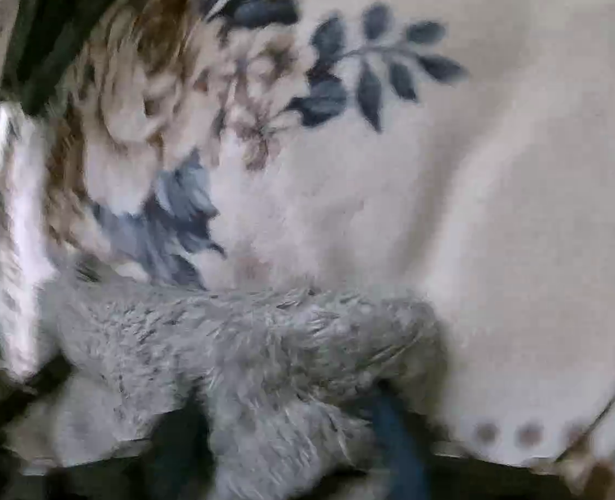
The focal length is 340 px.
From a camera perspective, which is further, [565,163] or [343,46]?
[343,46]

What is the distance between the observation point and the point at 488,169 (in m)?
0.107

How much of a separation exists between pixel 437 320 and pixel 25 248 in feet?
1.784

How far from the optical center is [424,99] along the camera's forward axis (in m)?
0.116

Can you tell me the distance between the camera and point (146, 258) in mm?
209

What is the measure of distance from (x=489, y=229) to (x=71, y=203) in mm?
341

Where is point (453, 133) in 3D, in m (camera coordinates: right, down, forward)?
(0.054, -0.044, 0.112)

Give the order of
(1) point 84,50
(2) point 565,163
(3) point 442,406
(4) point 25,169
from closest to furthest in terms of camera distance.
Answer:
(2) point 565,163 → (3) point 442,406 → (1) point 84,50 → (4) point 25,169

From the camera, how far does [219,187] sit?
170 mm

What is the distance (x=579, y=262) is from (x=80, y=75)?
16.65 inches

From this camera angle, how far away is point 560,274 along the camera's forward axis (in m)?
0.096

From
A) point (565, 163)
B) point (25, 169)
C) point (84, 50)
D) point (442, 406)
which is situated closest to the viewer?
point (565, 163)

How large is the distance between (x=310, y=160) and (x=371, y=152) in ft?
0.090

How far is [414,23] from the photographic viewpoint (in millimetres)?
112

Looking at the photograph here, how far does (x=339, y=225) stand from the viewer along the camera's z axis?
0.139 m

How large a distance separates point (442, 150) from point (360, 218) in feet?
0.141

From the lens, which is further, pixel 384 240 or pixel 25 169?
pixel 25 169

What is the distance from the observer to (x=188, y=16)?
0.584 feet

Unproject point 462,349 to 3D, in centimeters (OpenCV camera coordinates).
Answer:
(6.1, 3.7, 11.8)

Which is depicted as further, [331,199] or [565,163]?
[331,199]

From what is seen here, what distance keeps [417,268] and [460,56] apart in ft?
0.285

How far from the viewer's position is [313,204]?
0.472ft

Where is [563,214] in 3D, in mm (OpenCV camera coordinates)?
(91, -16, 94)
